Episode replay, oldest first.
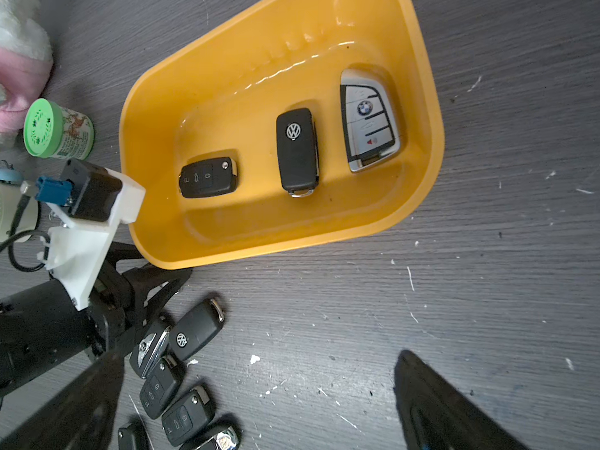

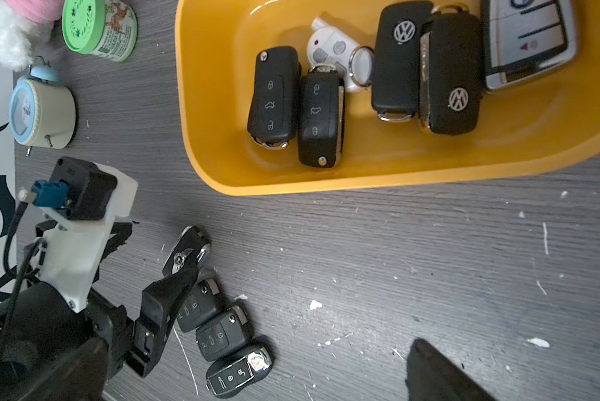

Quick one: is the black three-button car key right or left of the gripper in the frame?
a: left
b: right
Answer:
b: right
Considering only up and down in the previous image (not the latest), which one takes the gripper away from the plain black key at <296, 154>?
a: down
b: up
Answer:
a: down
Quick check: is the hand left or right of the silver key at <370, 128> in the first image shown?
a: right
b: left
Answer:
b: left
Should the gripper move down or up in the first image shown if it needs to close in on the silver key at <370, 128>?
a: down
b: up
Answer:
b: up
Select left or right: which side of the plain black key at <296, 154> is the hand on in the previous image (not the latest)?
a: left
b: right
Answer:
a: left
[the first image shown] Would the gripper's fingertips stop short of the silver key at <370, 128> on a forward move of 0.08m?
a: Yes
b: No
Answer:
a: Yes
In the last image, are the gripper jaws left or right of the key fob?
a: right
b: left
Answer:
b: left
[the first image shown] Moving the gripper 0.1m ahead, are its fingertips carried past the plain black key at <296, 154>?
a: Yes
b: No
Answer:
b: No
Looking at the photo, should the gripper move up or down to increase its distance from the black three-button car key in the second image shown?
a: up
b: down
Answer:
b: down
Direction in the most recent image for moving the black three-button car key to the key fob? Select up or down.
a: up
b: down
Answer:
a: up
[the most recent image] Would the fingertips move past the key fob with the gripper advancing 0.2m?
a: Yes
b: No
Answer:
a: Yes
